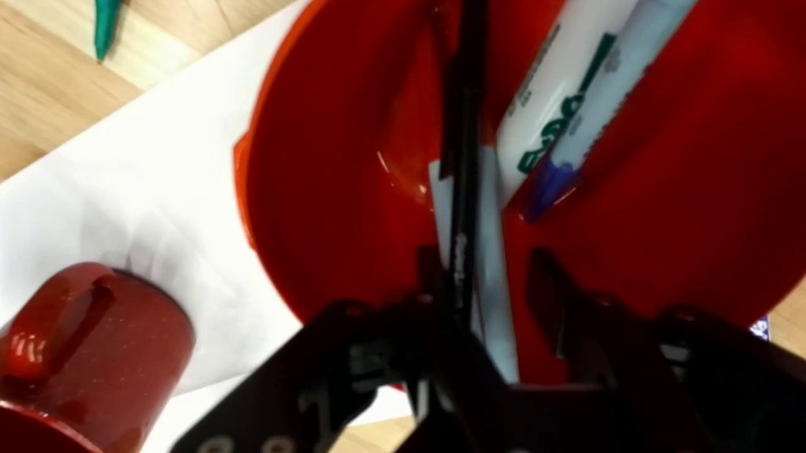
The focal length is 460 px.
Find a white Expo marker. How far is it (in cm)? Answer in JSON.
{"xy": [535, 126], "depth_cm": 13.4}
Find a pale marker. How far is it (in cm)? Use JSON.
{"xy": [604, 95], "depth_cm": 11.7}
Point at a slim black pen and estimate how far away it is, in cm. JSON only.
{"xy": [465, 189], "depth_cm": 13.8}
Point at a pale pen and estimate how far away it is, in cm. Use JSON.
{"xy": [497, 289], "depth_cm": 13.8}
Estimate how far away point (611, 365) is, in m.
0.094
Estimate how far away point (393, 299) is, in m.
0.155
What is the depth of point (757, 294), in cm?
12.5
